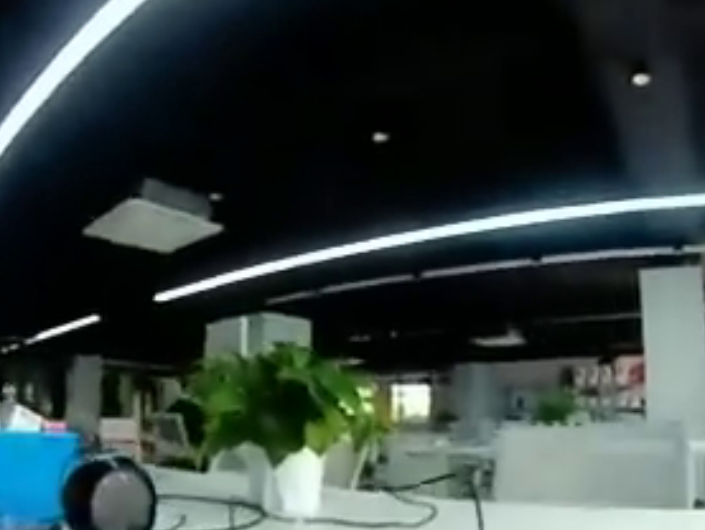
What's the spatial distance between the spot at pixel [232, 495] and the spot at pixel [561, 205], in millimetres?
3545 mm
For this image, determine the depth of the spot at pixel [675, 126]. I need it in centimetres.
287 cm
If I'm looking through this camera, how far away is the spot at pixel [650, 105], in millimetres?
2753 mm
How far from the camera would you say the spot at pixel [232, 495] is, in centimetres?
105 cm
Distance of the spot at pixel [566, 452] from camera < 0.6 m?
no
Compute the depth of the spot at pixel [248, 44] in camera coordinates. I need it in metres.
2.68 m
